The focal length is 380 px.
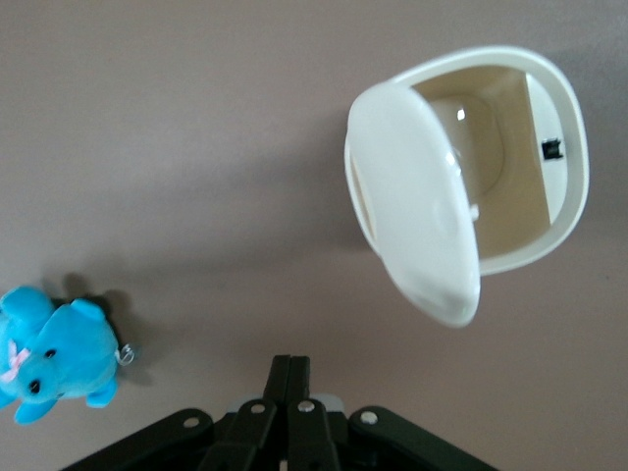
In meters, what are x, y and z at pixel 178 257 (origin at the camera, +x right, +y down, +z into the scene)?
(-0.170, 0.026, 0.457)

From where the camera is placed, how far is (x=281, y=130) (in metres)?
0.378

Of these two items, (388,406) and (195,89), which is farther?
(388,406)

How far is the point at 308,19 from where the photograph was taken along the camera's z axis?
339 mm

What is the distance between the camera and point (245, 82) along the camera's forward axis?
0.372 meters

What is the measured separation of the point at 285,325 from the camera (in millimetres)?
446

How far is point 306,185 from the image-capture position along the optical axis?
38.8cm

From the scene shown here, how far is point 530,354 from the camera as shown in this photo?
0.380m

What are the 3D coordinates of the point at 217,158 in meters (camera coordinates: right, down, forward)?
(-0.108, -0.083, 0.405)

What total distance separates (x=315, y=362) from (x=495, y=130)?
314mm

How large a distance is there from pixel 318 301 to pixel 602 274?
0.275m

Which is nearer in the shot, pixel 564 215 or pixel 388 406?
pixel 564 215

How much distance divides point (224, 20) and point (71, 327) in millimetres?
402

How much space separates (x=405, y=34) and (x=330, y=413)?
31.9cm

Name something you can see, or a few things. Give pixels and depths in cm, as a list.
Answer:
- teddy [54, 352]: 45.7 cm

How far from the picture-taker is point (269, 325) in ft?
1.481

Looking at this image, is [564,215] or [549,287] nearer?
[564,215]

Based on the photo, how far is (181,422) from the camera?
100 mm
